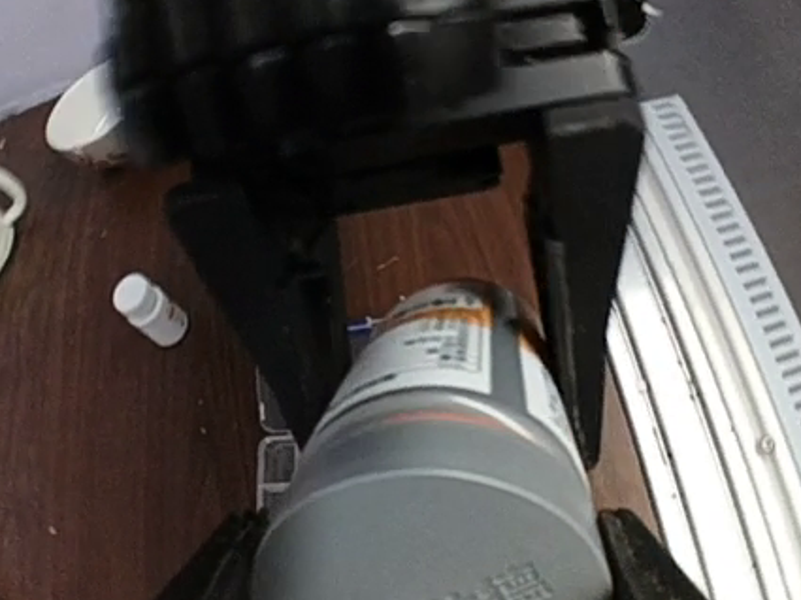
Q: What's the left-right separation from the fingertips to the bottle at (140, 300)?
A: Roughly 19.9 centimeters left for the bottle at (140, 300).
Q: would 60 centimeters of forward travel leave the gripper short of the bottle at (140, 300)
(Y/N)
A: N.
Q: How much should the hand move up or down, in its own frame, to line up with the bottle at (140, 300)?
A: Go 13.2 centimeters down.
